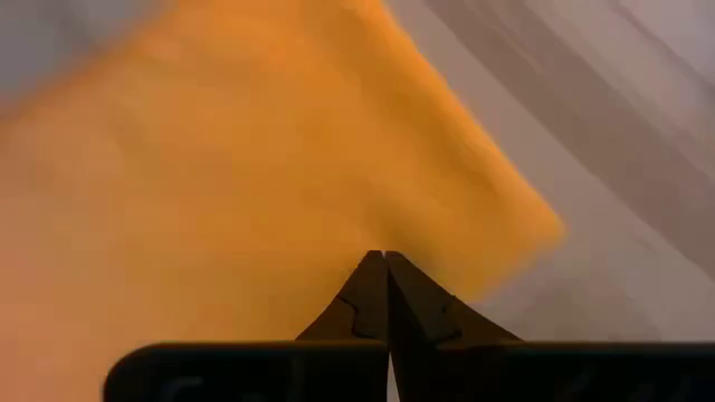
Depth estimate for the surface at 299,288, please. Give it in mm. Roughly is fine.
Approx. 128 millimetres
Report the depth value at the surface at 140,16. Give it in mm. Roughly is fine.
Approx. 151 millimetres
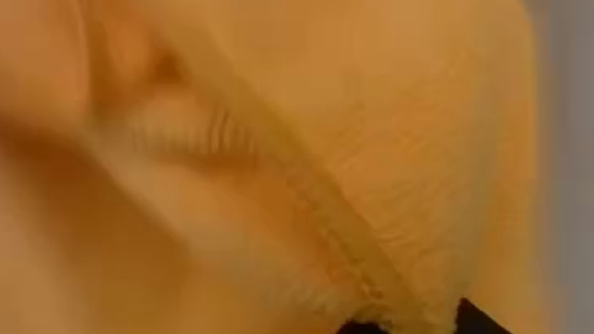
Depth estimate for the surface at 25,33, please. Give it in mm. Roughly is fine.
Approx. 139 millimetres
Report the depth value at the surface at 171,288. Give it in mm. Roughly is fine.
Approx. 139 millimetres
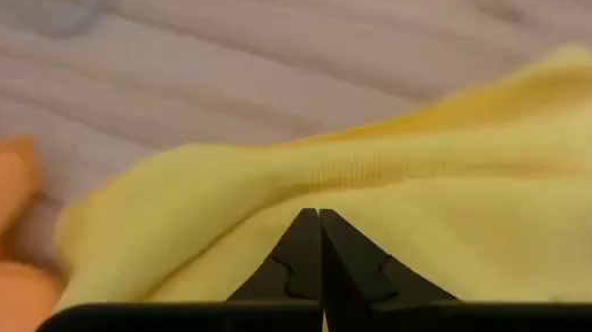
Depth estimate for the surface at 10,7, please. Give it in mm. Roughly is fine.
Approx. 193 millimetres
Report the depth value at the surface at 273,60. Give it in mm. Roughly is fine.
Approx. 177 millimetres
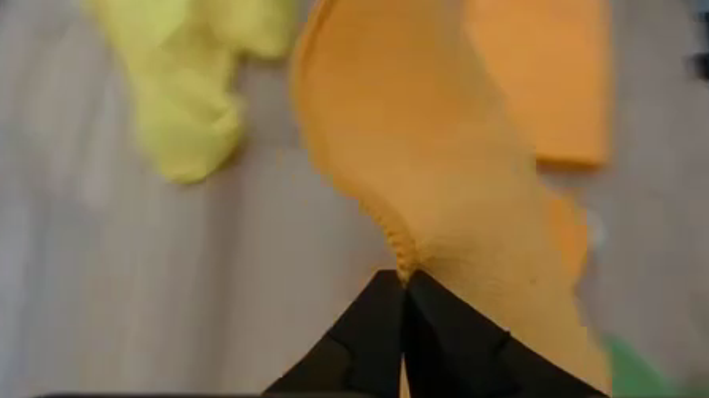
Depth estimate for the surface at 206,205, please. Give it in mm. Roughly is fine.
Approx. 427 millimetres
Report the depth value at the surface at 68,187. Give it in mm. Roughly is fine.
Approx. 430 millimetres
